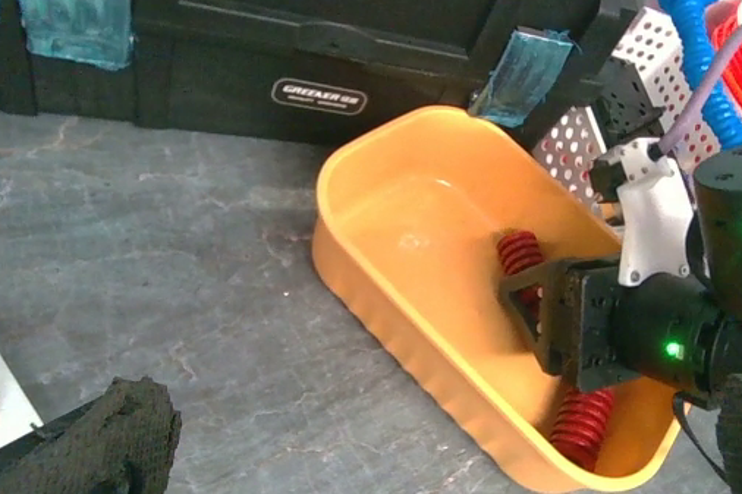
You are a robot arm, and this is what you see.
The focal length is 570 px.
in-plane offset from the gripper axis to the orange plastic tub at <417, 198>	left 2.9 cm / down 8.6 cm
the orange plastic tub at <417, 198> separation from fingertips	33.0 cm
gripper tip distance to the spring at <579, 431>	25.7 cm
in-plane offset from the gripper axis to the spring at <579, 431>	right 7.2 cm / down 17.3 cm
